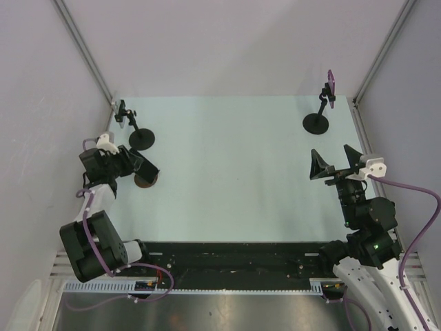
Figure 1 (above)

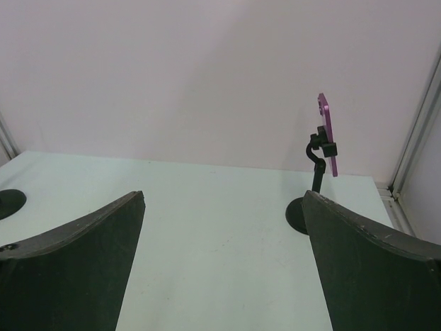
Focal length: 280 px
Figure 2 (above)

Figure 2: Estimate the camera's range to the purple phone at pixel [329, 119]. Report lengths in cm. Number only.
45.2

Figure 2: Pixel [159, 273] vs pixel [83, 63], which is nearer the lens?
pixel [159, 273]

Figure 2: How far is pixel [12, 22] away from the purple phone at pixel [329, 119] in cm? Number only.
79.6

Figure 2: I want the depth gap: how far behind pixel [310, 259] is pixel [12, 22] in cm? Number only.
16.8

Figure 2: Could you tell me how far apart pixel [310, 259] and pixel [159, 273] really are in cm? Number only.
28.9

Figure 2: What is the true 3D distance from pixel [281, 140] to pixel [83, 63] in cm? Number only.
55.5

